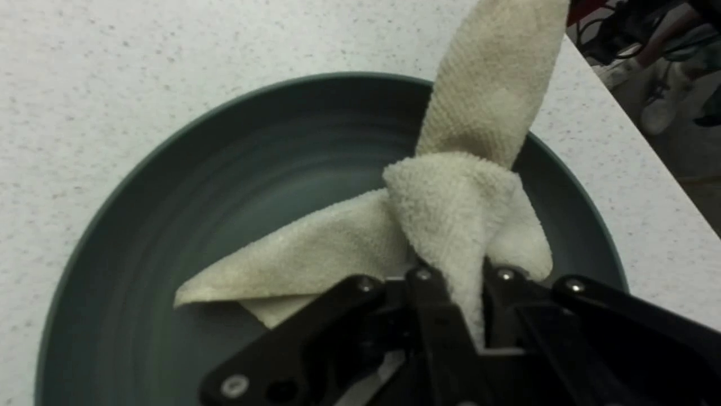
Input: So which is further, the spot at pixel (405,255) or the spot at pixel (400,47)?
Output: Looks like the spot at pixel (400,47).
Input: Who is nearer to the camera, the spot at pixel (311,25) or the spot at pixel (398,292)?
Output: Going with the spot at pixel (398,292).
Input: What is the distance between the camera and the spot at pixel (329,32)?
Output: The depth is 209 mm.
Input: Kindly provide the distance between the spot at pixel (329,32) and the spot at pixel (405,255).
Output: It's about 119 mm.
